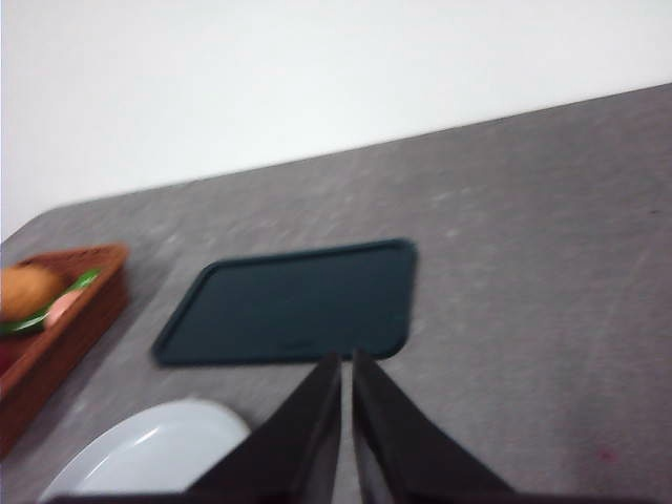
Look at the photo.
Q1. Check the distance from my fingertips to the white plate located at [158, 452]. Use a full sentence.
A1. The distance separating the white plate from the fingertips is 330 millimetres.

